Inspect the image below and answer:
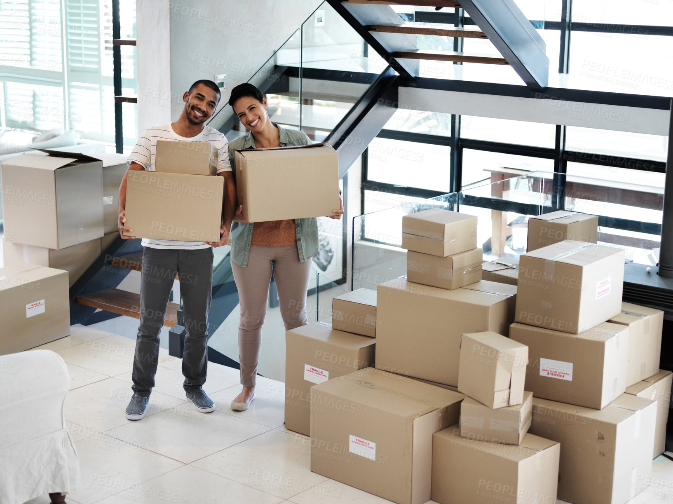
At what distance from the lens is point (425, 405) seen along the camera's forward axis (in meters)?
2.44

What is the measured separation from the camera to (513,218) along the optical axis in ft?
15.4

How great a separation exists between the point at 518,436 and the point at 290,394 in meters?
1.03

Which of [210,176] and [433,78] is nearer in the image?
[210,176]

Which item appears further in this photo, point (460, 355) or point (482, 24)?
point (482, 24)

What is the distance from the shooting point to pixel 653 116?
4.15 meters

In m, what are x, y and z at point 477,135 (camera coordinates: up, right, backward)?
(1.01, 1.22, -6.21)

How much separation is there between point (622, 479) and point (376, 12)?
3011 millimetres

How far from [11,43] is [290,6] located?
7.80ft

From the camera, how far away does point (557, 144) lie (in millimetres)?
5641

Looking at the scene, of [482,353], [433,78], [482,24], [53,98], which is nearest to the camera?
[482,353]

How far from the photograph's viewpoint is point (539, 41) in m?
4.21

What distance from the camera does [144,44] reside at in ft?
16.1

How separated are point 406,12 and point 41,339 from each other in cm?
295

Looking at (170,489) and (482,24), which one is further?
(482,24)

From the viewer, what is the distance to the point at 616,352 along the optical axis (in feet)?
8.06

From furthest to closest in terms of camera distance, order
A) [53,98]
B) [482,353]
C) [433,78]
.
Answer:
[53,98] → [433,78] → [482,353]

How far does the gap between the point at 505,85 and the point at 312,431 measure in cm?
290

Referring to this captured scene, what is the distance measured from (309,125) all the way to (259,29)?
1.27m

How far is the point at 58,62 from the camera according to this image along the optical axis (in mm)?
6137

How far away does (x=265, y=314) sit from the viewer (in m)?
3.32

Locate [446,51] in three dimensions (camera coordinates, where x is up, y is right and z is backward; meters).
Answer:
(1.32, 0.73, -4.73)

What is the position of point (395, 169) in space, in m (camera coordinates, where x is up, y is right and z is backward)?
(0.81, 0.59, -7.10)
